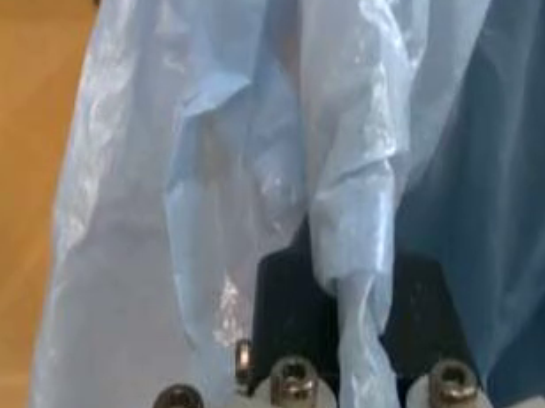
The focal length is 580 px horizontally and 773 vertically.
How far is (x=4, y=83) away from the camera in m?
0.749

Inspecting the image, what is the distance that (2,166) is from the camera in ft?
2.292

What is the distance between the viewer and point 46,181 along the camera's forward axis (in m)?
0.702

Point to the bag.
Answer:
(354,343)

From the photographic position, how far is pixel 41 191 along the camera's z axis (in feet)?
2.281

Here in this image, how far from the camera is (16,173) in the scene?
69.8cm

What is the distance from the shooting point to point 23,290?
0.637 meters

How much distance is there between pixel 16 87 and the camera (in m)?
0.753

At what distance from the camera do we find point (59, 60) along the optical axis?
2.579 feet
